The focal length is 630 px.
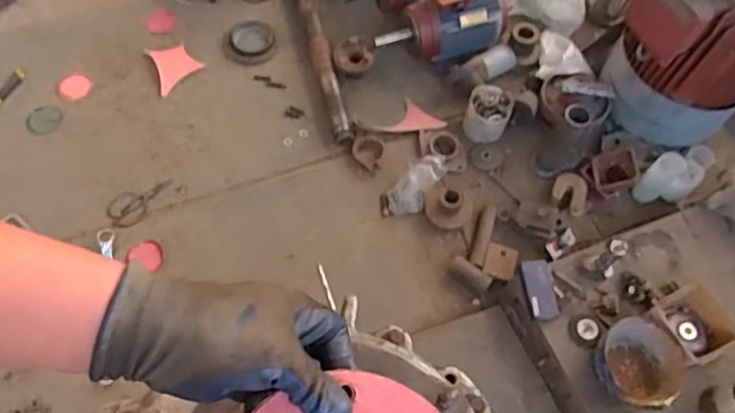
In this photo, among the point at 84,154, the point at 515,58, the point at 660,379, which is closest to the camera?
the point at 660,379

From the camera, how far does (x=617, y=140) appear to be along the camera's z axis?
175.1cm

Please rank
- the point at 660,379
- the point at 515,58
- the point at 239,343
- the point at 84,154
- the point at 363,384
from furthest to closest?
the point at 515,58
the point at 84,154
the point at 660,379
the point at 363,384
the point at 239,343

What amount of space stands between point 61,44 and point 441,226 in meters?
1.226

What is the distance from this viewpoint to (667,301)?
142.4cm

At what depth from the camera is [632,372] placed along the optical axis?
137.7 centimetres

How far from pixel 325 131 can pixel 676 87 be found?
0.873 meters

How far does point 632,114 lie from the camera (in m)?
1.703

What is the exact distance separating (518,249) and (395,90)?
54.7cm

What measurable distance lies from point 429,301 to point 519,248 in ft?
0.869

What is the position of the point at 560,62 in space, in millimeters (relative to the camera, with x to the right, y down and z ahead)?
(523, -392, 1767)

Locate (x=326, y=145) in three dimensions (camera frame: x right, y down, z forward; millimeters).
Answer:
(-111, -163, 1683)

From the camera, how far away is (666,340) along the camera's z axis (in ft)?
4.546

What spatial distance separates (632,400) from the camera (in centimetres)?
132.5

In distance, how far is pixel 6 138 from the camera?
1.632 meters

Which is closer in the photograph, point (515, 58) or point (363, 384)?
point (363, 384)

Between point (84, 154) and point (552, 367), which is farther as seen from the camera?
point (84, 154)

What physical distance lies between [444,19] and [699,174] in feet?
2.542

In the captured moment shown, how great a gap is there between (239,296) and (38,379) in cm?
120.1

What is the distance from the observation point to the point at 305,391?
0.378 m

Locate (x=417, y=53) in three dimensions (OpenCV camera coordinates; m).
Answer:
(0.136, -0.424, 1.776)

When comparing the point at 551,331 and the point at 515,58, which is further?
the point at 515,58

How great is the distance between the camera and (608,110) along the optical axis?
67.30 inches
